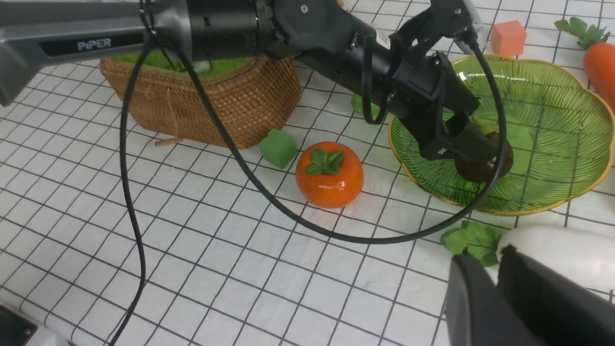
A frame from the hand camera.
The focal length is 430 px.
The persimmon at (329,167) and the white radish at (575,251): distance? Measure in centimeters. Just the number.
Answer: 25.9
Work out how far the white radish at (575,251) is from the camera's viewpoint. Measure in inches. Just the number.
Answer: 16.1
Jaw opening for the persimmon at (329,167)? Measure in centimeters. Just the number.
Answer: 8.1
